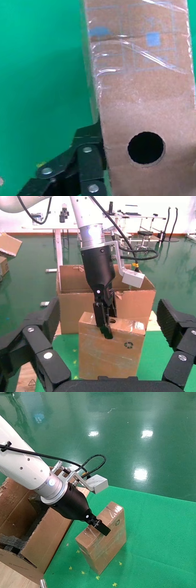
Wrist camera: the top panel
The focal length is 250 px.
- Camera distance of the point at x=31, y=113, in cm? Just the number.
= 34.6
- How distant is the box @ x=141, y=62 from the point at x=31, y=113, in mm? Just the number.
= 251
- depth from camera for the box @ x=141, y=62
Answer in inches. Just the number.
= 5.0
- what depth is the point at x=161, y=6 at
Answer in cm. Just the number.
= 12.5
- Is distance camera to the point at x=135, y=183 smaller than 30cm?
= Yes
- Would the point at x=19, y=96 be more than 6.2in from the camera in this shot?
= Yes
